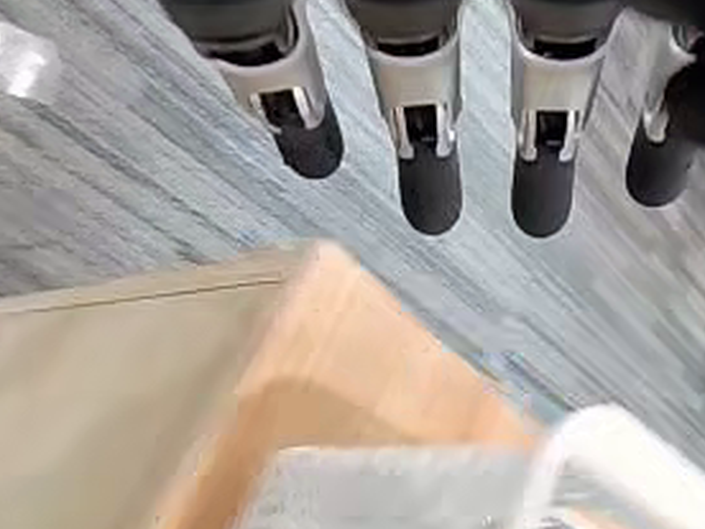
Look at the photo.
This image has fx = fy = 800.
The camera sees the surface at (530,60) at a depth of 13 cm.
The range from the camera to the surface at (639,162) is 14 cm.
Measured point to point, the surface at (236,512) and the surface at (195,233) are 43 cm apart.
